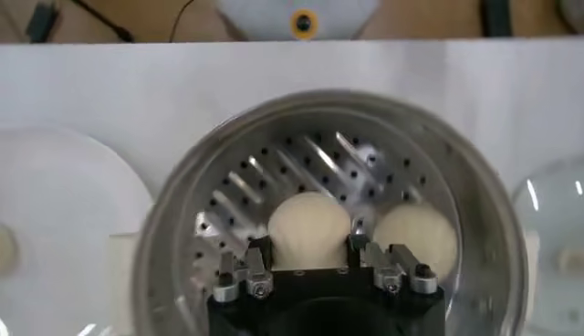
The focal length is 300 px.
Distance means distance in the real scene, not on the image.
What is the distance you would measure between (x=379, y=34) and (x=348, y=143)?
1.022 meters

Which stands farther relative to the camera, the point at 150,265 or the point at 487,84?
the point at 487,84

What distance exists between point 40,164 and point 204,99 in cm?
23.5

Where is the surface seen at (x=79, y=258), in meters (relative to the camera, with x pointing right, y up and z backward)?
(-0.300, -0.119, -0.416)

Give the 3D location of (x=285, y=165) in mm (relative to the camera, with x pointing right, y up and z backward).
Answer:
(-9, 8, -284)

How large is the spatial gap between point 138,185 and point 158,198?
0.216 metres

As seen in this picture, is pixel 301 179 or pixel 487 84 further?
pixel 487 84

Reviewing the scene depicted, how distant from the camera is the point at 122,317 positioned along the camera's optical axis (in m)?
0.243

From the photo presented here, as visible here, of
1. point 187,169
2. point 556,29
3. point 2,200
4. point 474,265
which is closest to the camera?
point 187,169

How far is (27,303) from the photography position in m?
0.418

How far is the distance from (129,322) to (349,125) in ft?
0.830

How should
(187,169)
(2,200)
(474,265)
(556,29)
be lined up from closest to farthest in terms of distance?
(187,169)
(474,265)
(2,200)
(556,29)

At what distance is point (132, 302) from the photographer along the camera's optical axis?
0.239 meters

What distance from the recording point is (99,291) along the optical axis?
0.424m

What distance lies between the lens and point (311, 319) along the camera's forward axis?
0.129 metres

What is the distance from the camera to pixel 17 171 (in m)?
0.395

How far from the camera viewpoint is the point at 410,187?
28.9 cm

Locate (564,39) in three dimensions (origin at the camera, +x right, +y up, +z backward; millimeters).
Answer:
(394, 195, -436)

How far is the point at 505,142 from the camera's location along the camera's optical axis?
44.1 cm

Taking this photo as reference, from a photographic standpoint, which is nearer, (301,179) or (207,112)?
(301,179)

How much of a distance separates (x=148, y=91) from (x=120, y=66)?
0.153 ft

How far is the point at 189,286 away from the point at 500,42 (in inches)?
20.31

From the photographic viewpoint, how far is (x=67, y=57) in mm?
385
